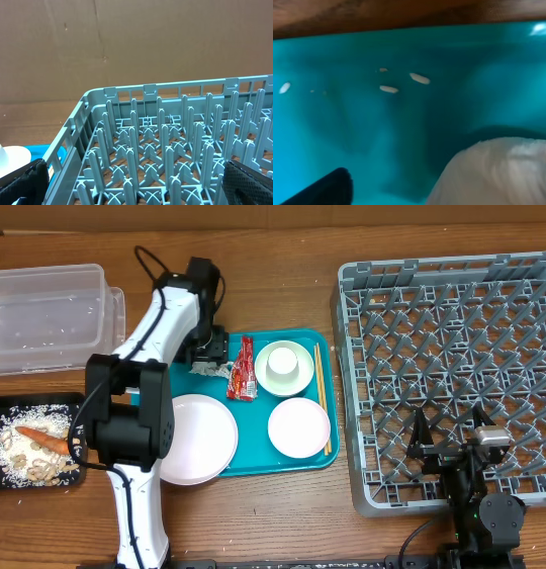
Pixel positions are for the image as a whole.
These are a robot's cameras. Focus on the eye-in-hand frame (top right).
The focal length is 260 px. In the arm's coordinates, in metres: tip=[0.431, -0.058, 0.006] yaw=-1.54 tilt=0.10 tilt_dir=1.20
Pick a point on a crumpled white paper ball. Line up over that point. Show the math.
Crumpled white paper ball: at (500, 187)
Going straight down, the gripper lands at: (442, 182)
Error right in the picture ≈ 0.019 m
Error up in the picture ≈ 0.007 m
Picture right, in the arm's axes = (cos(yaw), sin(yaw)) = (cos(-1.54), sin(-1.54)) = (0.031, -1.000)
Picture up, in the arm's axes = (-sin(yaw), cos(yaw)) = (1.000, 0.031)
Move = error right · picture right + error up · picture up = 0.019 · (0.031, -1.000) + 0.007 · (1.000, 0.031) = (0.008, -0.019) m
New position = tip + move = (0.431, -0.058) + (0.008, -0.019) = (0.439, -0.077) m
Distance to move = √(0.008² + (-0.019)²) = 0.021 m
Already lined up (within 0.02 m)? 0.021 ≥ 0.02, so no
